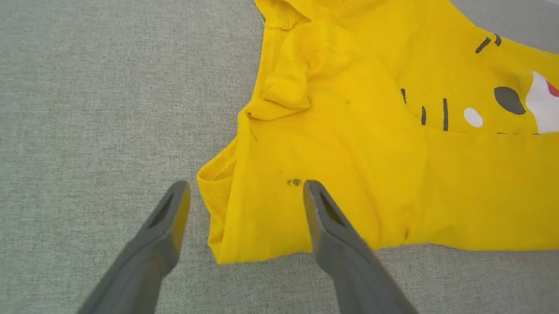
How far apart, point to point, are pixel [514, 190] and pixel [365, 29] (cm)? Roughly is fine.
About 16 centimetres
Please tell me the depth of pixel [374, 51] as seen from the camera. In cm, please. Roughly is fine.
About 21 centimetres
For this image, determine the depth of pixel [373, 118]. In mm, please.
About 182 millimetres
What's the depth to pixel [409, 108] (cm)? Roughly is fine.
About 19 centimetres
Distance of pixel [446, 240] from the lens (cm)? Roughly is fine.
About 18 centimetres
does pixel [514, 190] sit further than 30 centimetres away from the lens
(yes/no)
No
